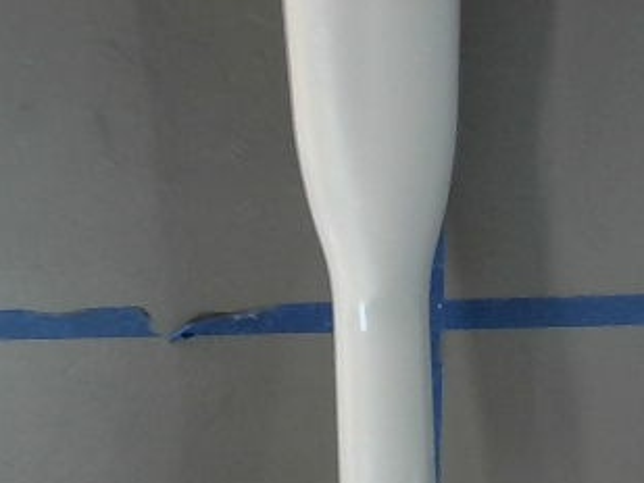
[INFO] the surface at column 38, row 51 to the surface at column 505, row 105 dist: 131mm
[INFO] the surface at column 463, row 98 camera distance: 273mm
[INFO] camera-to-surface at column 559, row 211 distance: 284mm
[INFO] distance from camera to the surface at column 505, row 105: 274mm
[INFO] measured distance the surface at column 559, row 211 to the surface at column 522, row 284: 24mm
[INFO] the surface at column 422, row 469 camera distance: 231mm
[INFO] the surface at column 442, row 417 depth value: 304mm
[INFO] the surface at column 38, row 51 distance to camera: 267mm
